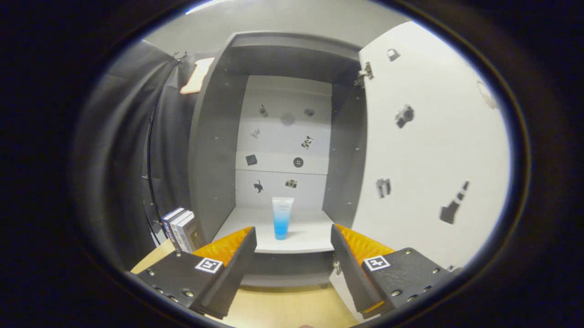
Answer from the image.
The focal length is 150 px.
(1) Find which of the blue tube @ (282, 217) and the point at (409, 159) lies farther from the camera. Reply in plain English.
Solution: The blue tube @ (282, 217) lies farther out.
(2) How far is the point at (351, 206) from me, looking through this camera? Reply in plain English.
Solution: Close to 366 millimetres.
(3) Can you tell how far the cabinet @ (214, 150) is from the camera? Reply in plain English.
Solution: Somewhere near 328 millimetres.
(4) Compute the depth of the point at (280, 263) in camera coordinates. Reply in plain English.
Solution: The point at (280, 263) sits about 441 millimetres away.
(5) I'm wondering how far the blue tube @ (282, 217) is from the cabinet @ (214, 150). Reply in plain English.
Solution: Roughly 252 millimetres in a straight line.
(6) Find the distance between the point at (298, 238) and the camera. Reply in plain English.
Solution: Close to 349 millimetres.
(7) Can you see whether the point at (385, 207) or the point at (179, 138) is farther from the camera? Reply in plain English.
Solution: Farther: the point at (179, 138)
